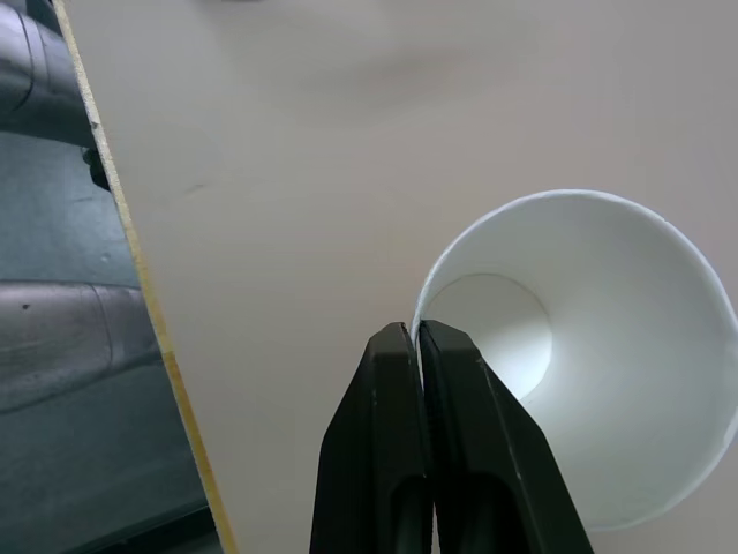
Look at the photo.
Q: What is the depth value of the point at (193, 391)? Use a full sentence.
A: From the viewpoint of this photo, the point at (193, 391) is 163mm away.
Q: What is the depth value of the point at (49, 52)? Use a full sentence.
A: From the viewpoint of this photo, the point at (49, 52) is 381mm away.
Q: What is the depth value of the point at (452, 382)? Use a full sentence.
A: From the viewpoint of this photo, the point at (452, 382) is 71mm away.
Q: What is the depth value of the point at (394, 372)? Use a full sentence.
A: From the viewpoint of this photo, the point at (394, 372) is 74mm away.
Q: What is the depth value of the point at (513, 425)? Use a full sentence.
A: From the viewpoint of this photo, the point at (513, 425) is 66mm away.
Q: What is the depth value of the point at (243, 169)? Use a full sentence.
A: From the viewpoint of this photo, the point at (243, 169) is 171mm away.
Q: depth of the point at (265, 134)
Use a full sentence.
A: From the viewpoint of this photo, the point at (265, 134) is 173mm away.
